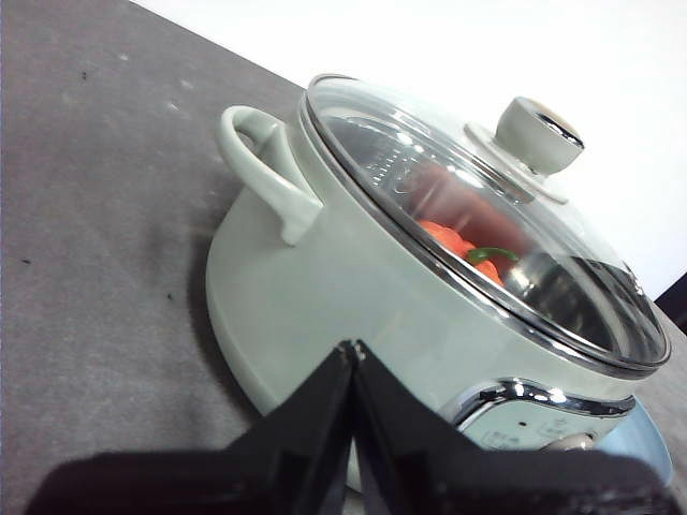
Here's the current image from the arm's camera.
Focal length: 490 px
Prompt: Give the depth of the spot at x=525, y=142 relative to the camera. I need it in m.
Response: 0.246 m

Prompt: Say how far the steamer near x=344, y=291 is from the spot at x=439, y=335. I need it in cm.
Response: 4.2 cm

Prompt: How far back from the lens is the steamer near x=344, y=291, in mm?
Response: 198 mm

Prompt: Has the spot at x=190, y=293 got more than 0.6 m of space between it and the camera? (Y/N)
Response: N

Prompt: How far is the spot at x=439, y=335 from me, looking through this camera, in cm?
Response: 18.5 cm

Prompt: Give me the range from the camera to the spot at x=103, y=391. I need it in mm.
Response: 222 mm

